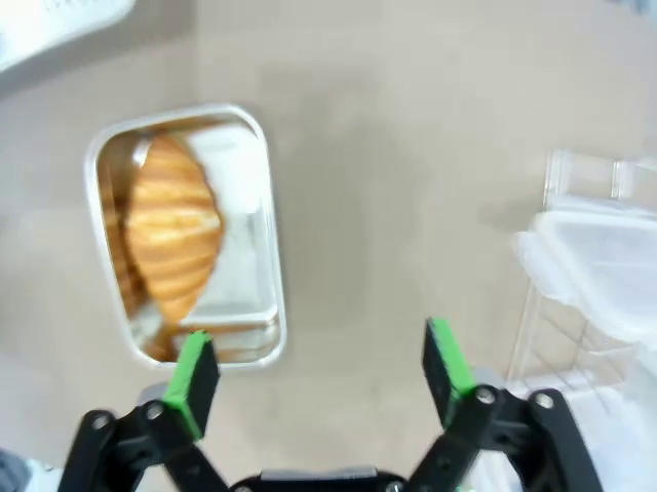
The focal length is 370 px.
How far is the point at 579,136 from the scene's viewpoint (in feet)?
0.89

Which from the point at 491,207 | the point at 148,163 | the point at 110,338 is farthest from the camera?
the point at 110,338

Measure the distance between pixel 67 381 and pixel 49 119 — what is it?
290mm

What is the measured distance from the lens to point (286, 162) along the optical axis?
0.899ft

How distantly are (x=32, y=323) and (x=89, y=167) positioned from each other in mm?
204

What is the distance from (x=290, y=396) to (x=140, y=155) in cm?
25.3

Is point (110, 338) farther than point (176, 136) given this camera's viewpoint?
Yes

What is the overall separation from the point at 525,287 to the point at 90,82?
428mm

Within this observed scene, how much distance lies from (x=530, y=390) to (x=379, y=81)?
33.1cm

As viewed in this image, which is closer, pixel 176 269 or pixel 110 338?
pixel 176 269

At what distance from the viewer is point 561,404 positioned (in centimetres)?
8.3

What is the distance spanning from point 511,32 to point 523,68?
32 mm

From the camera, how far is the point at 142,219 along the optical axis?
24.8 centimetres

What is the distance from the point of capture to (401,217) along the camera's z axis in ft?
0.94

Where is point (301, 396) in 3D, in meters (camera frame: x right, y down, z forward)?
(-0.030, 0.136, 0.332)

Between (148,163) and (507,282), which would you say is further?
(507,282)

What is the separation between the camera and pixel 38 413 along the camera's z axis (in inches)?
13.97

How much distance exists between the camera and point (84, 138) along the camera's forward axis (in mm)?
264

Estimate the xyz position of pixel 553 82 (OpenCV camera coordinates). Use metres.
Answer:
(0.189, -0.146, 0.257)

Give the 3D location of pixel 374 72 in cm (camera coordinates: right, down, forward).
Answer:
(3.1, -13.5, 25.5)

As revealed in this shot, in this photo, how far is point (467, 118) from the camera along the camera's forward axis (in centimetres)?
26.6

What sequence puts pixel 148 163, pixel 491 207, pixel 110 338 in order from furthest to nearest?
pixel 110 338 → pixel 491 207 → pixel 148 163

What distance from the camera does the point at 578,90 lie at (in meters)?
0.26
